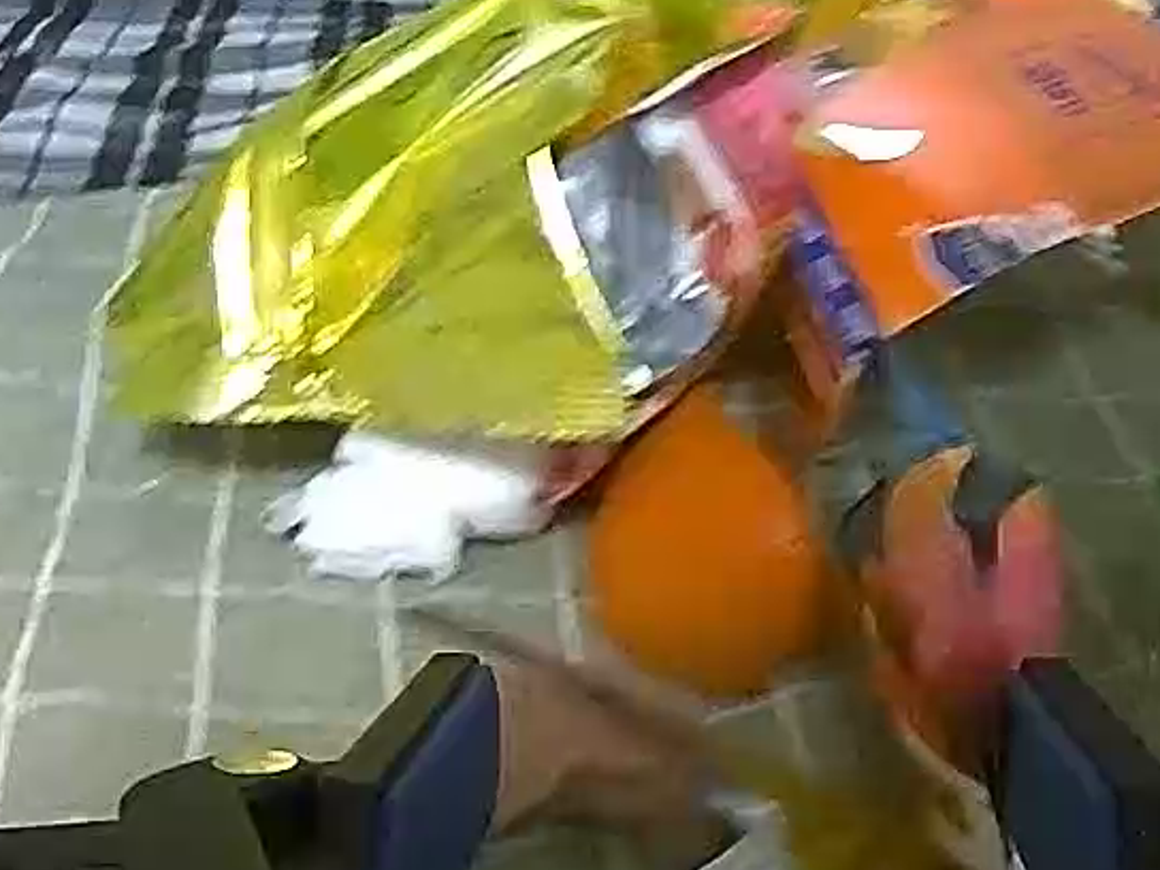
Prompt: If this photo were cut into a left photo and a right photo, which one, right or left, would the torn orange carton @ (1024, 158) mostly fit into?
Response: Right.

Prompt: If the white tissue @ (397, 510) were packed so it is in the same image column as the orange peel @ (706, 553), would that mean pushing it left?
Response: No.

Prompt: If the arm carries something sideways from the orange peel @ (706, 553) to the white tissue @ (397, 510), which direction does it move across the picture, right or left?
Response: Left.

